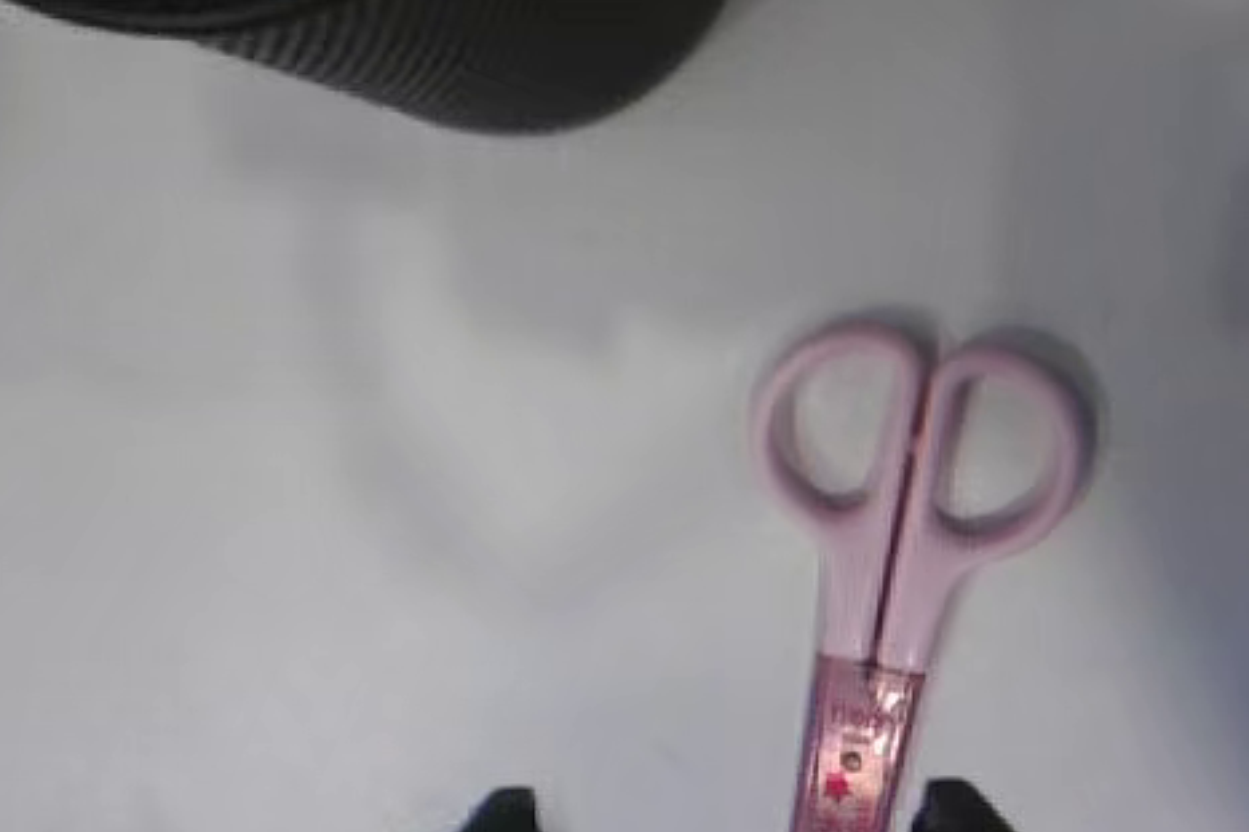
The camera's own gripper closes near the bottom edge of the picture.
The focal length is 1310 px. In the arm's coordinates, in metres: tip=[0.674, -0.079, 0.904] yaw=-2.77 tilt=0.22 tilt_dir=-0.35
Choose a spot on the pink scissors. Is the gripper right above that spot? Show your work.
Pink scissors: pixel (883, 680)
Spot straight below the gripper: (807, 530)
Offset right in the image ≈ 0.013 m
Offset up in the image ≈ -0.025 m
Image right, in the arm's axes = (cos(yaw), sin(yaw)) = (cos(-2.77), sin(-2.77)) = (-0.932, -0.363)
Image up, in the arm's axes = (-sin(yaw), cos(yaw)) = (0.363, -0.932)
Move = offset right * image right + offset up * image up = 0.013 * (-0.932, -0.363) + (-0.025) * (0.363, -0.932) = (-0.021, 0.019) m
Target = tip + move = (0.674, -0.079) + (-0.021, 0.019) = (0.653, -0.060) m
Length of the move = sqrt((-0.021)^2 + 0.019^2) = 0.028 m
Lined up (within 0.02 m)? 0.028 >= 0.02, so no
